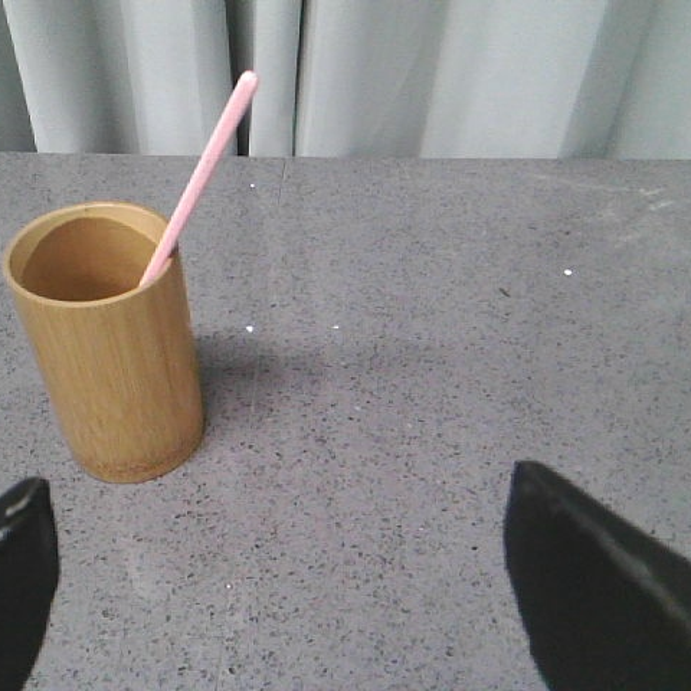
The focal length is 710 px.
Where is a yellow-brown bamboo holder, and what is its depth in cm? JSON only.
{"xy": [110, 347], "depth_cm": 31.2}
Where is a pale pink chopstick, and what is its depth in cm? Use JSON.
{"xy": [202, 179], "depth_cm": 29.3}
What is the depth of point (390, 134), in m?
0.658
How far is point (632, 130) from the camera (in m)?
0.664
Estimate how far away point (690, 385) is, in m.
0.431
